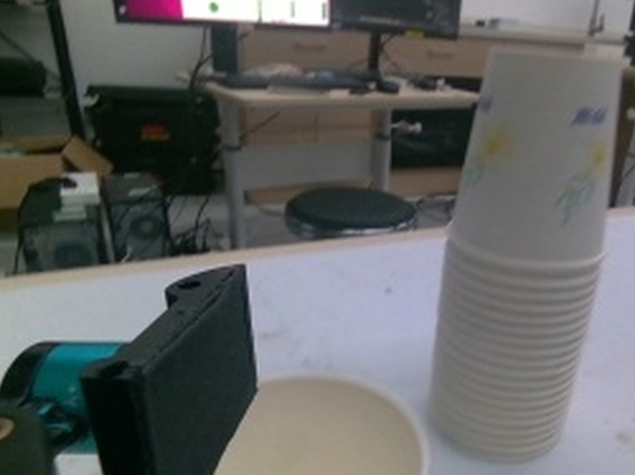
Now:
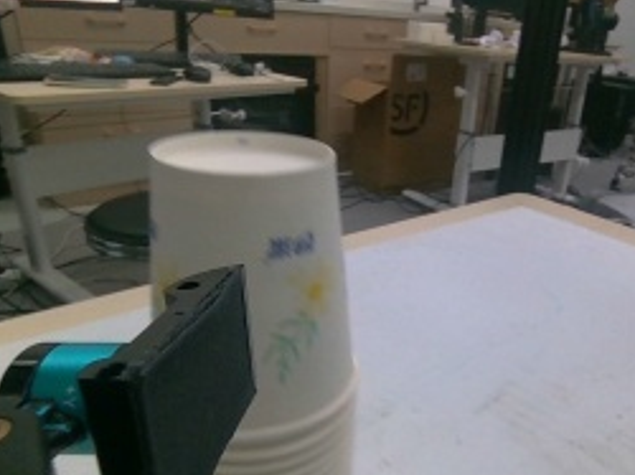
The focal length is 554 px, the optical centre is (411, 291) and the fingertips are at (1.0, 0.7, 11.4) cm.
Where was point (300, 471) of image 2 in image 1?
[560, 307]
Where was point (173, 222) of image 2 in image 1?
[504, 98]
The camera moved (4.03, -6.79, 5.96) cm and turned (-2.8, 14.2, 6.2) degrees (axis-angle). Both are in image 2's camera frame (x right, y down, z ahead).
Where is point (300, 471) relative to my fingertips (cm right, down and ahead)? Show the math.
Same point in image 1: (560, 307)
Lens distortion: small
With the camera's turn undone = (560, 307) rotated by (2.8, -14.2, -6.2) degrees = (419, 271)
Shift in y = 271 − 471 = -200 px
Pixels from centre = 271 − 291 = -20 px
Depth = (focal length × move down − pixels from centre × move ahead) ÷ shift = (554 × (-6.79) − (-20) × 5.96) ÷ (-200) = (-3761.66 − (-119.2)) ÷ (-200) = -3642.46 ÷ (-200) = 18.2 cm
Right of the camera = (x − centre x) × depth ÷ focal length = (300 − 411) × 18.2 ÷ 554 = -3.6 cm
Down from the camera = (y − centre y) × depth ÷ focal length = (471 − 291) × 18.2 ÷ 554 = 5.9 cm
Offset = (right, down, depth) − fingertips = (-3.6, 5.9, 18.2) − (1.0, 0.7, 11.4) = (-4.6, 5.2, 6.8) cm
Between the fingers? no
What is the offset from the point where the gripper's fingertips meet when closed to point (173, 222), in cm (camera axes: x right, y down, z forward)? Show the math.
Same point in image 1: (504, 98)
Lens distortion: small
With the camera's turn undone = (504, 98) rotated by (2.8, -14.2, -6.2) degrees = (343, 67)
Shift in x = 343 − 173 = 170 px
Pixels from centre = 343 − 411 = -68 px
Depth = (focal length × move right − pixels from centre × move ahead) ÷ shift = (554 × 4.03 − (-68) × 5.96) ÷ 170 = (2232.62 − (-405.28)) ÷ 170 = 2637.9 ÷ 170 = 15.5 cm
Right of the camera = (x − centre x) × depth ÷ focal length = (173 − 411) × 15.5 ÷ 554 = -6.7 cm
Down from the camera = (y − centre y) × depth ÷ focal length = (222 − 291) × 15.5 ÷ 554 = -1.9 cm
Offset = (right, down, depth) − fingertips = (-6.7, -1.9, 15.5) − (1.0, 0.7, 11.4) = (-7.7, -2.6, 4.1) cm
Between the fingers? no
